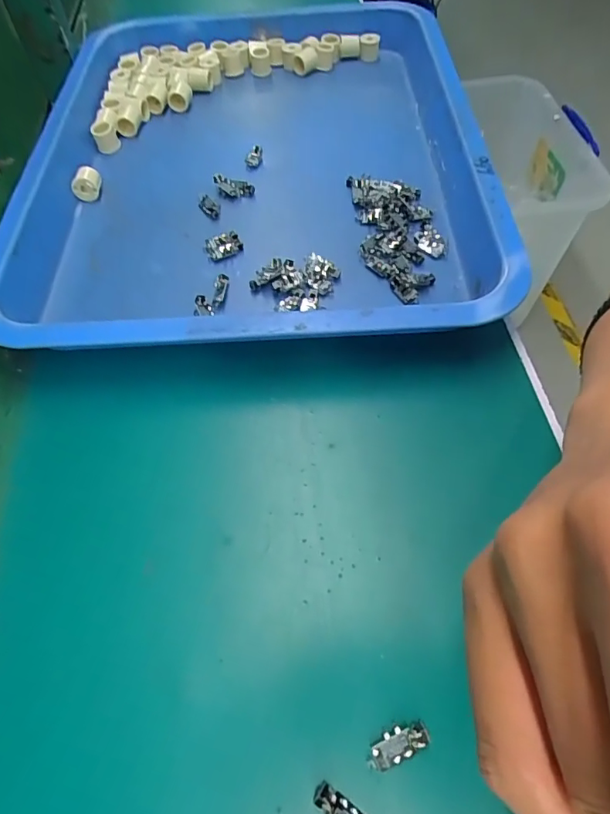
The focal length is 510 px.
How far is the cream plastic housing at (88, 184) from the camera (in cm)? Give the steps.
Edge pixels: (86, 165), (86, 203)
Actual size ≈ 3.0 cm
Apparent size = 203 - 165 = 38 px
Distance = focal length · actual size / apparent size = 510 · 3.0 / 38 = 40.3 cm
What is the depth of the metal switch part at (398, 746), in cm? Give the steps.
Edge pixels: (368, 761), (427, 730)
Actual size ≈ 2.7 cm
Apparent size = √((427 - 368)² + (761 - 730)²) = 67 px
Distance = focal length · actual size / apparent size = 510 · 2.7 / 67 = 20.6 cm
